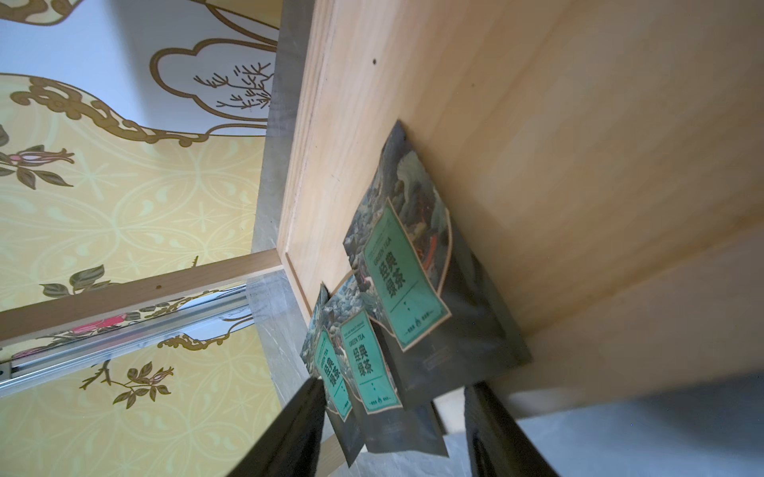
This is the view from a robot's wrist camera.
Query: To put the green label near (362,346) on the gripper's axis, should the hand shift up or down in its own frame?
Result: down
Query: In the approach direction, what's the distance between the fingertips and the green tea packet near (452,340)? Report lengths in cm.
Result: about 1.0 cm
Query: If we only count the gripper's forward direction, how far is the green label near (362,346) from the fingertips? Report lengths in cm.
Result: about 5.2 cm
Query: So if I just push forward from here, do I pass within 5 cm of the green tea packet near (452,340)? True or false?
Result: true
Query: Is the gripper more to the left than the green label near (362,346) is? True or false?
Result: false
